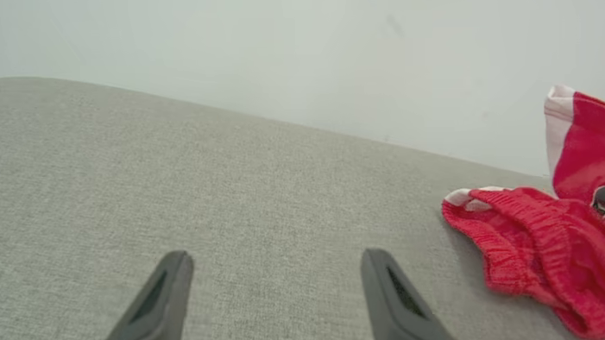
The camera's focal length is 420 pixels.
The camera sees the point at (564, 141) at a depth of 29 centimetres.
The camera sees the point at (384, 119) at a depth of 67 centimetres.
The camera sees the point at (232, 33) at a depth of 61 centimetres.
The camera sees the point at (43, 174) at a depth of 27 centimetres.
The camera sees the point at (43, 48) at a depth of 62 centimetres.
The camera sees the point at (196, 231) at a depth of 25 centimetres.
